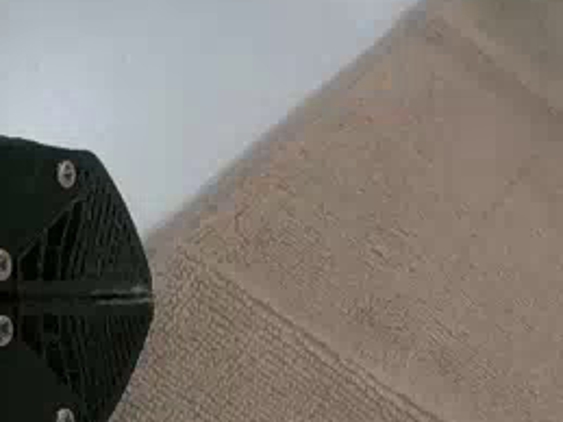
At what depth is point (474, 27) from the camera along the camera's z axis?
39.4cm

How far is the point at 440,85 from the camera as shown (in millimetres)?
351

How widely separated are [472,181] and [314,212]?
7.5cm

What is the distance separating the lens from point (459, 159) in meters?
0.32

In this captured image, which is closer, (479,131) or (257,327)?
(257,327)

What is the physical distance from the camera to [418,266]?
10.96 inches

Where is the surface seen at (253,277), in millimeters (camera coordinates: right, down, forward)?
(-8, 19, 250)

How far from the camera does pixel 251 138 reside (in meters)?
0.29

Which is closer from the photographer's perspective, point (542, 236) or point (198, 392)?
point (198, 392)

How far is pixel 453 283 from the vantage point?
27.9 centimetres

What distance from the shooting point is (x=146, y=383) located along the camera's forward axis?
0.22 meters

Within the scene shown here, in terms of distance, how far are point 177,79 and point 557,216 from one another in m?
0.15

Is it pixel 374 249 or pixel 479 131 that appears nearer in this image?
pixel 374 249

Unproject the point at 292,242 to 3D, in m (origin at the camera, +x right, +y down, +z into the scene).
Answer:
(0.004, 0.010, 0.264)

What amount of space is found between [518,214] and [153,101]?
0.14 meters

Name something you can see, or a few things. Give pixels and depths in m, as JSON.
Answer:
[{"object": "towel", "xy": [516, 301], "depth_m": 0.287}]

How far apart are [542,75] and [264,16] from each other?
0.14 m

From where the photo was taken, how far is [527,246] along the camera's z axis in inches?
12.14
